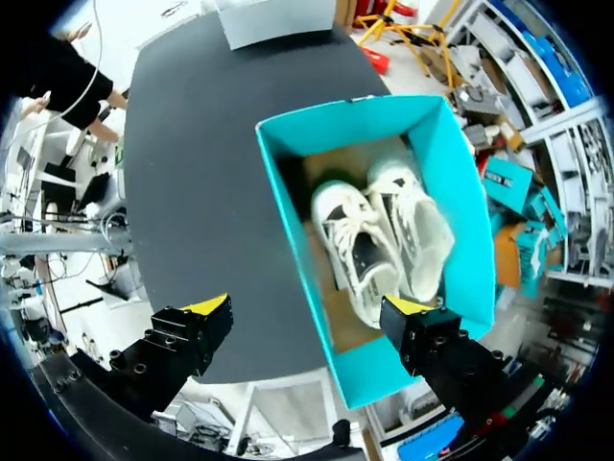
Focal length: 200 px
the shoes at <375, 241> or the spot at pixel <322, 296> nearer to camera The shoes at <375, 241>.
Are the camera and the spot at pixel <435, 297> more than 0.17 m apart? Reply YES or NO. YES.
Tell me the distance between the camera and the shoebox at <287, 163>. I need it in metres. 0.347 m.
What distance separates the spot at pixel <368, 71> from the camera in metres? 0.370 m.
